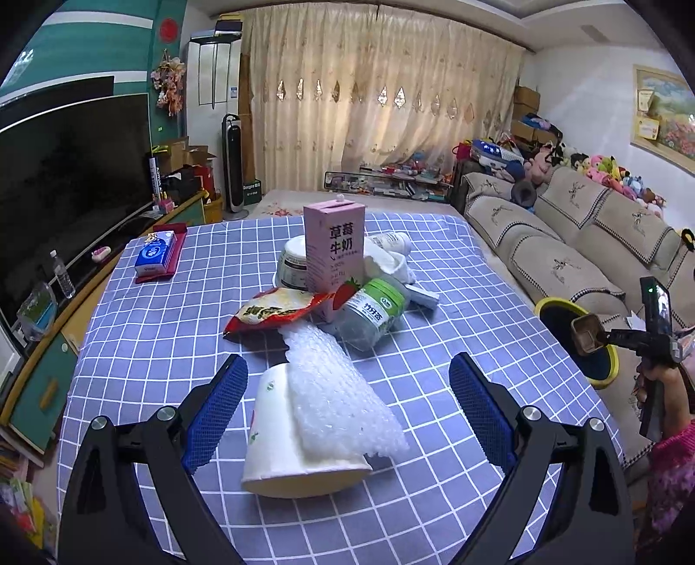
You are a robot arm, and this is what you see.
Please compare the spot at pixel (499, 232) and the spot at pixel (448, 502) and say which is nearer to the camera.
the spot at pixel (448, 502)
How far from the camera would you say the spot at pixel (441, 383) is (millimeters)? A rough figure will do. Say it as you would aloud.
two hundred thirty-three millimetres
please estimate depth for the spot at pixel (312, 334)
I need it in millimeters. A rough figure will do. Say it as you would aloud.
two hundred six millimetres
